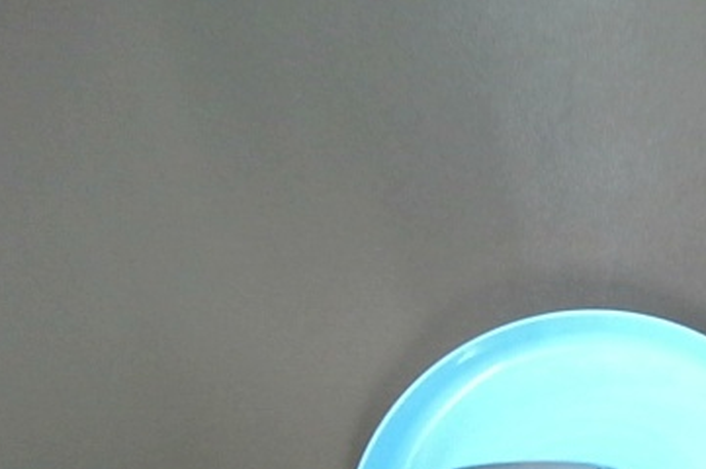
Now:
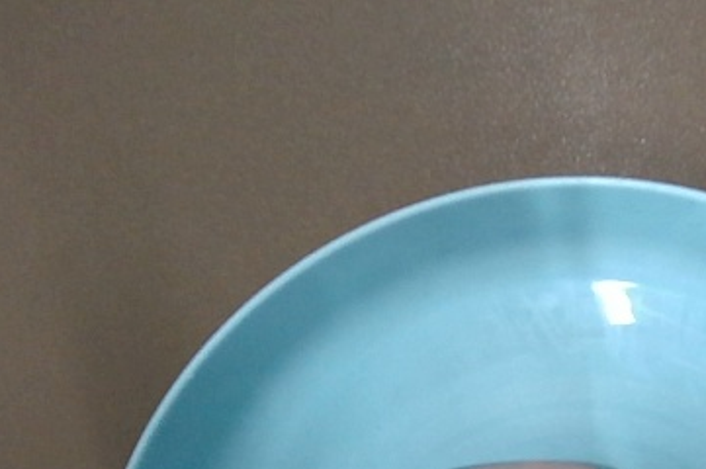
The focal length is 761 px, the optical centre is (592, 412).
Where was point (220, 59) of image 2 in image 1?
[407, 228]
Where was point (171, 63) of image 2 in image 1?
[381, 229]
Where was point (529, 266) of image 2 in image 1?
[572, 349]
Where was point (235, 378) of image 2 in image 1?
[420, 403]
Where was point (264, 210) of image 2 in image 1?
[429, 310]
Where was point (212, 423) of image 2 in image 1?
[406, 425]
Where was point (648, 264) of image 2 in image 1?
[634, 350]
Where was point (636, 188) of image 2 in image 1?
[629, 315]
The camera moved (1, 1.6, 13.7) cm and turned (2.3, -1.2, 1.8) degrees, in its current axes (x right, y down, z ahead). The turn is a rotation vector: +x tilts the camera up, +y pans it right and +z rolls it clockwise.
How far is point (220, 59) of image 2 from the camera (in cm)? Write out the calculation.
Match in image 1: (407, 228)
Lens distortion: small
Without the rotation = (407, 228) rotated by (-2.3, 1.2, -1.8) degrees = (420, 266)
Disparity in y = 266 - 59 = 207 px
Pixels from centre = 266 - 412 = -146 px
Depth = (focal length × move down - pixels from centre × move ahead) / disparity = (761 × 1.6 - (-146) × 13.7) / 207 = (1217.6 - (-2000.2)) / 207 = 3217.8 / 207 = 15.5 cm
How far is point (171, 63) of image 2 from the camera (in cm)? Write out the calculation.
Match in image 1: (381, 229)
Lens distortion: small
Without the rotation = (381, 229) rotated by (-2.3, 1.2, -1.8) degrees = (395, 268)
Disparity in x = 395 - 171 = 224 px
Pixels from centre = 395 - 592 = -197 px
Depth = (focal length × move right - pixels from centre × move ahead) / disparity = (761 × 1 - (-197) × 13.7) / 224 = (761 - (-2698.9)) / 224 = 3459.9 / 224 = 15.4 cm
